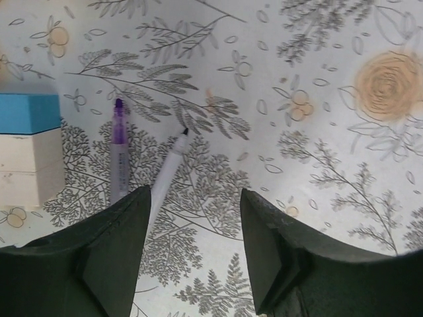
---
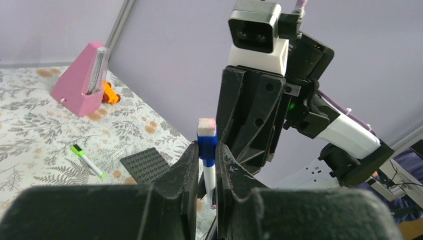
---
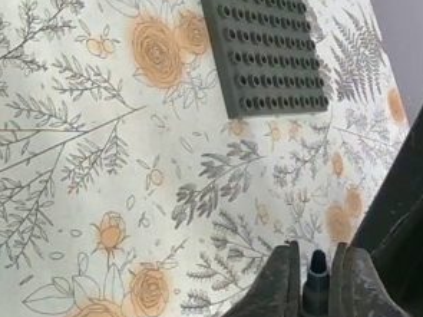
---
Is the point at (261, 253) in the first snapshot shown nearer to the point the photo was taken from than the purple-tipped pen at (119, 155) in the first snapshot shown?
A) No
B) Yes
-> B) Yes
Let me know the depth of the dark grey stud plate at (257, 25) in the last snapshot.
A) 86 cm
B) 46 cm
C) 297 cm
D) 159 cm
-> B) 46 cm
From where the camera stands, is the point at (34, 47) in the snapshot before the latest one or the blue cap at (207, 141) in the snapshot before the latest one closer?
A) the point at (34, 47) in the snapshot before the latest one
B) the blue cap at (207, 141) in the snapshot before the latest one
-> B) the blue cap at (207, 141) in the snapshot before the latest one
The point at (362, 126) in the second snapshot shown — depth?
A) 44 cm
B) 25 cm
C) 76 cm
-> A) 44 cm
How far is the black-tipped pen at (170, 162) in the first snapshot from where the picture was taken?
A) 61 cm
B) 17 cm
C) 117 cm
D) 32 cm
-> B) 17 cm
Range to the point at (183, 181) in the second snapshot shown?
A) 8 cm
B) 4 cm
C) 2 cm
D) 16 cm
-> A) 8 cm
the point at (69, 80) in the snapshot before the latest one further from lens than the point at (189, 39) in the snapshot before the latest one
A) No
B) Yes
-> A) No
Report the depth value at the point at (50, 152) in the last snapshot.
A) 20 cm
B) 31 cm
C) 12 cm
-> B) 31 cm
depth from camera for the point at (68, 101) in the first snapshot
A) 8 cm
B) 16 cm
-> B) 16 cm
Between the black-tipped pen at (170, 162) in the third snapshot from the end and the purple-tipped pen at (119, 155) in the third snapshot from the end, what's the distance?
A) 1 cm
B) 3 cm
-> B) 3 cm
